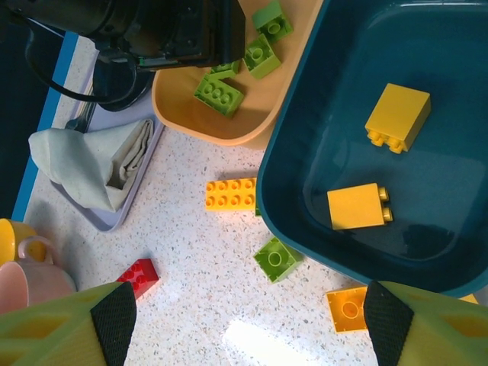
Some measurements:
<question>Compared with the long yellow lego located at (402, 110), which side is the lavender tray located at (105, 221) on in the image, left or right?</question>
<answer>left</answer>
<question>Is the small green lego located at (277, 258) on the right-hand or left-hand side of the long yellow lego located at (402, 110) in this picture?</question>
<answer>left</answer>
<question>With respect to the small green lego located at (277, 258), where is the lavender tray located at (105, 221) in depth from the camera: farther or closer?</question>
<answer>farther</answer>
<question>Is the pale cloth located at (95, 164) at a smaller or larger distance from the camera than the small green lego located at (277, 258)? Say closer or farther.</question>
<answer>farther</answer>
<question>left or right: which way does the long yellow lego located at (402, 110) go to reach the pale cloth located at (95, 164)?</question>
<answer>left</answer>
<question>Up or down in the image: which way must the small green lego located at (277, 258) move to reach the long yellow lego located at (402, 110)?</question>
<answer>up</answer>
